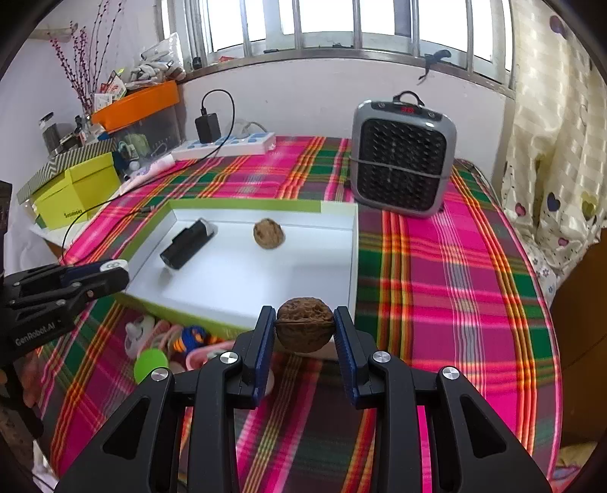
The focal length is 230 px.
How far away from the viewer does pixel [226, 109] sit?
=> 21.4 inches
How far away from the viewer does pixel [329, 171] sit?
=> 14.1 inches
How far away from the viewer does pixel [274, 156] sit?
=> 16.6 inches
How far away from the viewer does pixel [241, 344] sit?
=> 3.5 inches
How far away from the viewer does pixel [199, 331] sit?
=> 6.2 inches
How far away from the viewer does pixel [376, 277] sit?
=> 8.2 inches
